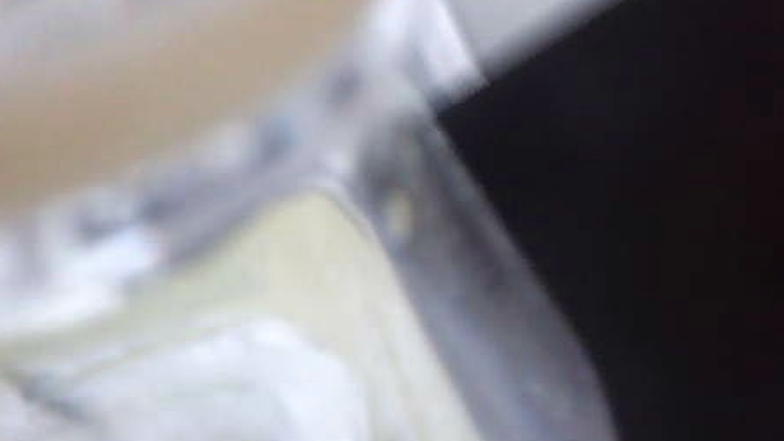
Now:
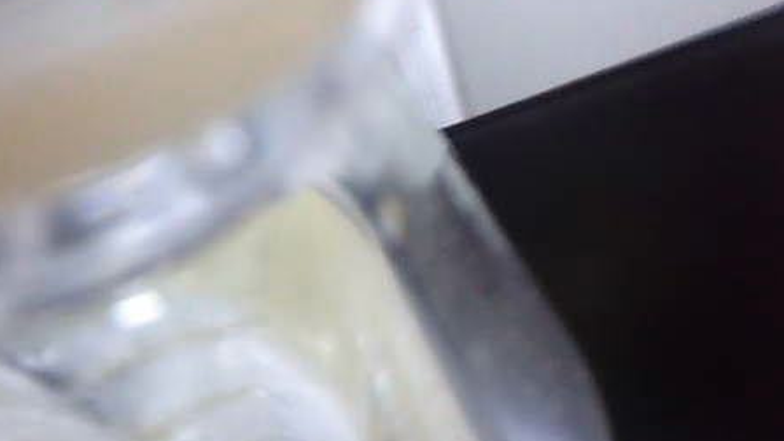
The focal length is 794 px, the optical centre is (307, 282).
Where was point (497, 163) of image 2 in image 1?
[489, 122]
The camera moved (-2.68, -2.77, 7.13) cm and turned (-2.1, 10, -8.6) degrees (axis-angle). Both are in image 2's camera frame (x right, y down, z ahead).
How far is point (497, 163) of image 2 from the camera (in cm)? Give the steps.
In image 1: (489, 122)
Lens distortion: small
Corrected for the turn = (489, 122) rotated by (2.1, -10, 8.6) degrees = (372, 115)
Parallax in x = 372 - 497 = -125 px
Pixels from centre = 372 - 307 = 65 px
Depth = (focal length * move right - pixels from centre * move ahead) / parallax = (794 * (-2.68) - 65 * 7.13) / (-125) = (-2127.92 - 463.45) / (-125) = -2591.37 / (-125) = 20.7 cm
